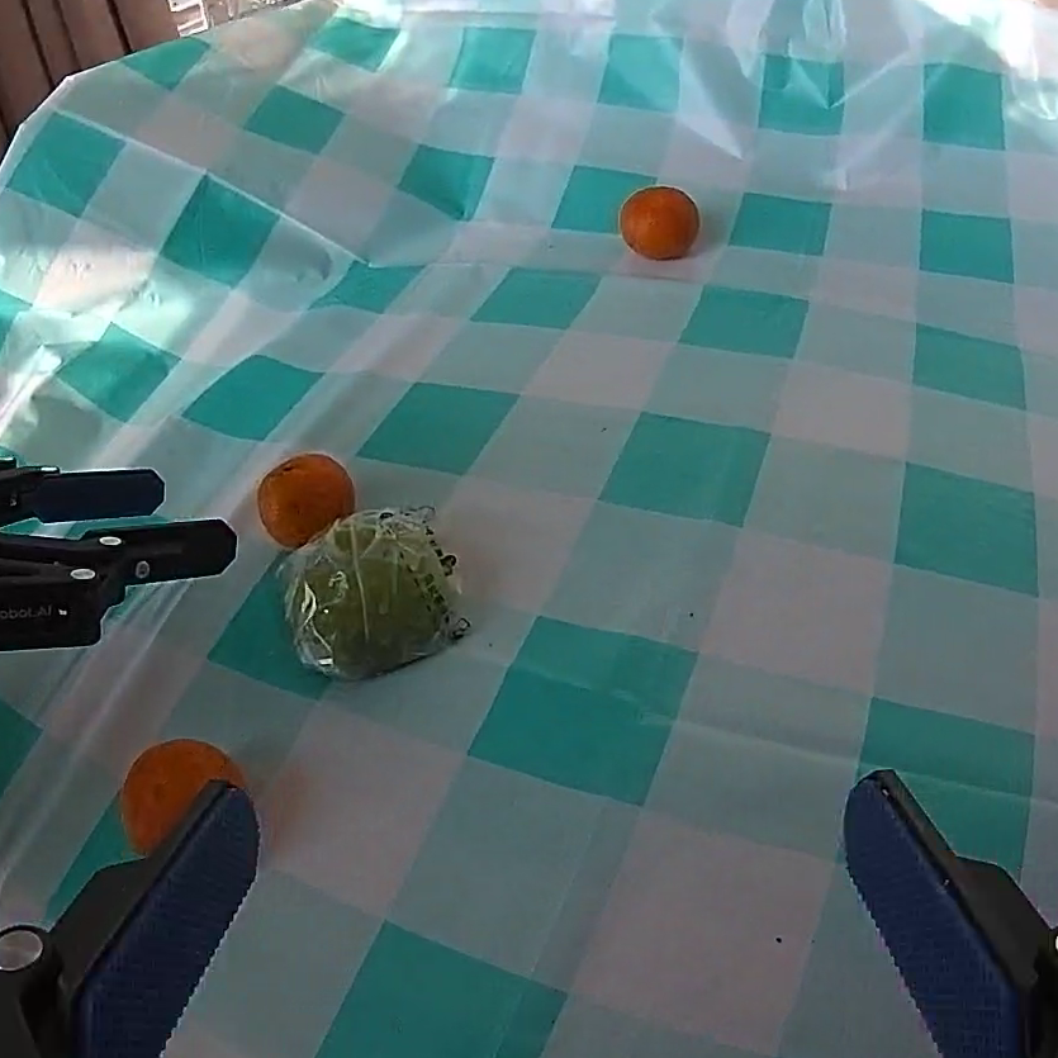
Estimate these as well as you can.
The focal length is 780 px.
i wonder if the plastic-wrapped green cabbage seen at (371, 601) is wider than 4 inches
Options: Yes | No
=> No
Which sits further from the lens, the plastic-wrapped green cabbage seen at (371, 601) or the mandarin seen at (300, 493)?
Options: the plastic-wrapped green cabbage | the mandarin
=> the mandarin
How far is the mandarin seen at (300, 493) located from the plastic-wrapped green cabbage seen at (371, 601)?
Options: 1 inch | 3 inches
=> 3 inches
